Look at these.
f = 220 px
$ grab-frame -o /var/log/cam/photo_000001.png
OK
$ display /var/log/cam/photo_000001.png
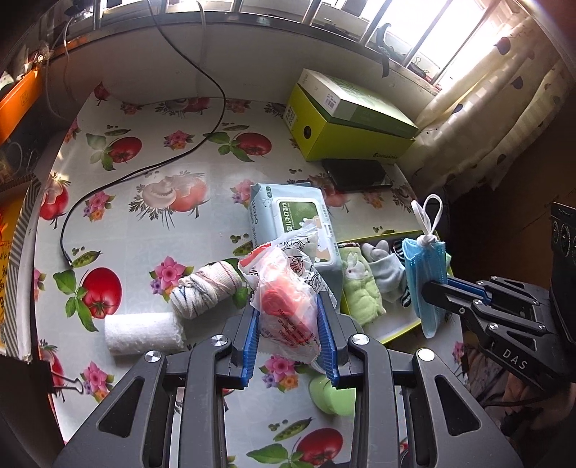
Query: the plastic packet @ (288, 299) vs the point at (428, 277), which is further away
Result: I'd go with the point at (428, 277).
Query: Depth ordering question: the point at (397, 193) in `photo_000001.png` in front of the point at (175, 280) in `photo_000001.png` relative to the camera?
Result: No
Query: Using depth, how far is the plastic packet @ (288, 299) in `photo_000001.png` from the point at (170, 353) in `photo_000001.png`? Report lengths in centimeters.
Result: It's about 20.3 cm.
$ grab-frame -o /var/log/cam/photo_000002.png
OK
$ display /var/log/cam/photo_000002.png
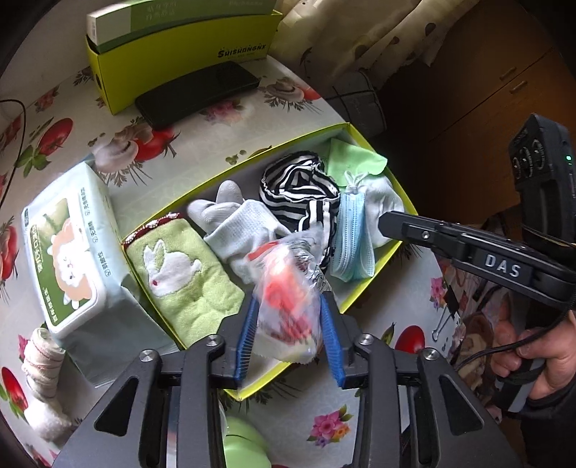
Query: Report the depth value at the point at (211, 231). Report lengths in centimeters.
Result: Approximately 15.8 cm.
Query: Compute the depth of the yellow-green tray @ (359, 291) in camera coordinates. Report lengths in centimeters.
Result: Close to 19.1 cm.
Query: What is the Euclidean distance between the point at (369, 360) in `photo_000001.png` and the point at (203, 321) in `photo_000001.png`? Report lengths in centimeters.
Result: Straight line: 22.0 cm.
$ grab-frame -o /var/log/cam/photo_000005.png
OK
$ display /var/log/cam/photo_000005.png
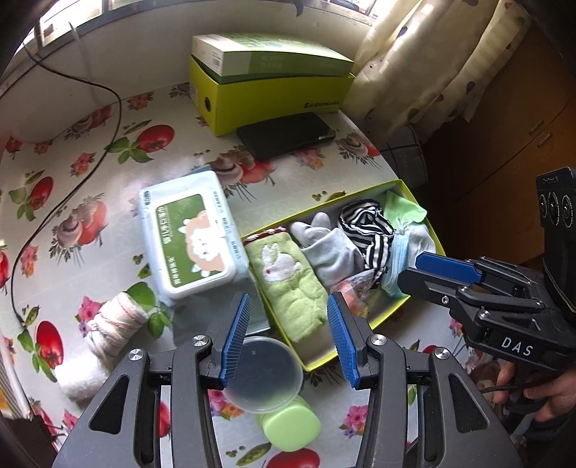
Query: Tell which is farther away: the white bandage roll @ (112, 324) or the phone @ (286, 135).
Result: Farther: the phone
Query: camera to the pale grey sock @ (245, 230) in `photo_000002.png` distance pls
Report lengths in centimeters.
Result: Roughly 15.4 cm.
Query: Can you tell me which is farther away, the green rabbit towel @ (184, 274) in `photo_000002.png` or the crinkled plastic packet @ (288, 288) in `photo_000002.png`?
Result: The green rabbit towel is deeper.
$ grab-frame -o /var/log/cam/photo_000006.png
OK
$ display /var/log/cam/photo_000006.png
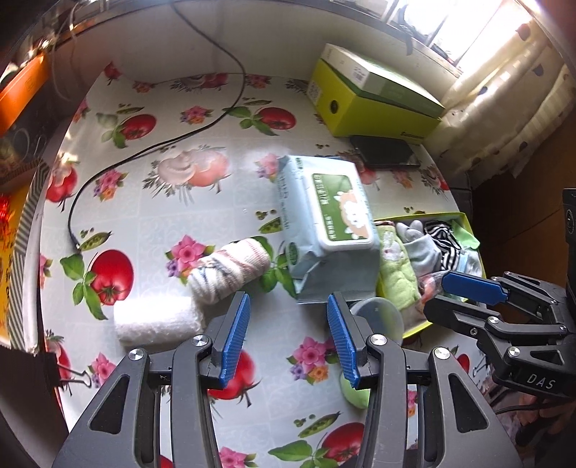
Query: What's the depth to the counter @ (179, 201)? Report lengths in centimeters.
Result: The counter @ (179, 201) sits about 25.1 cm away.
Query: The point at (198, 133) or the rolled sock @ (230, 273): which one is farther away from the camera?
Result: The point at (198, 133) is more distant.
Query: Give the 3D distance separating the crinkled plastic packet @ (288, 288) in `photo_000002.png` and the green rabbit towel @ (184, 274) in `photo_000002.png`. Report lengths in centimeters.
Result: ~7.9 cm
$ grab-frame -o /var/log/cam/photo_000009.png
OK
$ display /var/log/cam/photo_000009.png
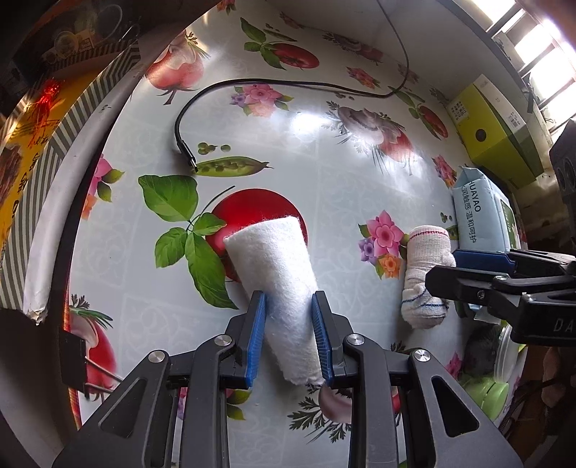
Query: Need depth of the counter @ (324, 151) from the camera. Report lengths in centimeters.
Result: Roughly 18.0 cm from the viewpoint.
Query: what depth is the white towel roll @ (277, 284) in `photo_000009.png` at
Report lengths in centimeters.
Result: Close to 11.8 cm.
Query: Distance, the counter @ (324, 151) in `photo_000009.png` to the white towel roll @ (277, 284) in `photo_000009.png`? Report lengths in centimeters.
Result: Roughly 12.4 cm.
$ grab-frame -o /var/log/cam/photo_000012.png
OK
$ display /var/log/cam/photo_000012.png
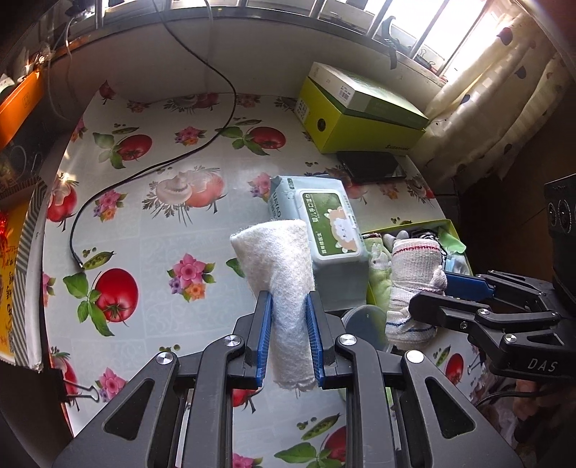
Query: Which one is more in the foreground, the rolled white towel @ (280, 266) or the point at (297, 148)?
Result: The rolled white towel @ (280, 266) is closer.
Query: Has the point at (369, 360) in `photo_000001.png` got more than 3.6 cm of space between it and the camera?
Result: Yes
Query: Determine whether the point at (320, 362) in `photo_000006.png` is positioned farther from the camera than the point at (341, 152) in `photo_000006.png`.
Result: No
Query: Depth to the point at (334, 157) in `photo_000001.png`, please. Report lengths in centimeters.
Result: 41.9 cm from the camera.
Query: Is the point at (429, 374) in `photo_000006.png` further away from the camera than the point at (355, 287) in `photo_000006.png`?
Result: No
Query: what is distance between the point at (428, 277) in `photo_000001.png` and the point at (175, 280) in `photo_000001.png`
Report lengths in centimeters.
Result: About 26.9 cm apart.
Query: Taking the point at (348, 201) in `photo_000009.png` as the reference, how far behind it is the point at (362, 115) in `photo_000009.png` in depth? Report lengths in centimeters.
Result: Depth difference is 3.8 cm.
